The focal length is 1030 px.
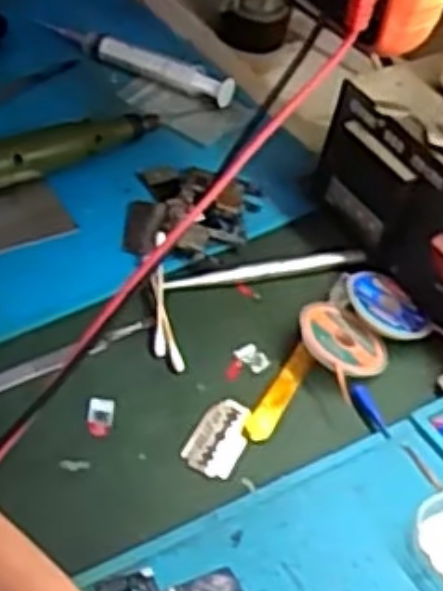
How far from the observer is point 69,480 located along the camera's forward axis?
432 mm

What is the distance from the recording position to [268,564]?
419 millimetres

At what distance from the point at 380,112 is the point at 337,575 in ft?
0.729

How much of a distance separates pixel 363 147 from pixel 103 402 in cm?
18.3

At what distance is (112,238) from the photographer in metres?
0.536

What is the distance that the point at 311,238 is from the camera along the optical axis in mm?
560

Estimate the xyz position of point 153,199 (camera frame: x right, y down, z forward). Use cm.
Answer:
(-3.7, -5.2, 55.9)

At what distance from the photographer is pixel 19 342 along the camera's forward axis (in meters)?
0.471

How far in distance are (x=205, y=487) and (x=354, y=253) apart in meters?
0.169

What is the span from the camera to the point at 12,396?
456 mm

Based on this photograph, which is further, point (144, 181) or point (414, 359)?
point (144, 181)

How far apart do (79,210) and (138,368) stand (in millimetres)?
105

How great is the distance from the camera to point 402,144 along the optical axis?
50.7 centimetres

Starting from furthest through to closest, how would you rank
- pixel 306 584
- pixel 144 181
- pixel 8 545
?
1. pixel 144 181
2. pixel 306 584
3. pixel 8 545

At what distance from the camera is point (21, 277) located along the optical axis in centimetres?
50.7

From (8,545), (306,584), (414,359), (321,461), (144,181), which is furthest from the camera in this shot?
(144,181)

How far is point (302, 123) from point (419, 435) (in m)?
0.207

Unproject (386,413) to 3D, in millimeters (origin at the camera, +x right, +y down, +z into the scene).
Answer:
(76, 55, 491)

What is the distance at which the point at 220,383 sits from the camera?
482mm

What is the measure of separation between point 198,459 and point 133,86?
0.868ft

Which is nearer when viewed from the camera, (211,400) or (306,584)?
(306,584)

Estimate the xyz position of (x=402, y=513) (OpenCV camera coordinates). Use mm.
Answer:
(76, 92, 446)
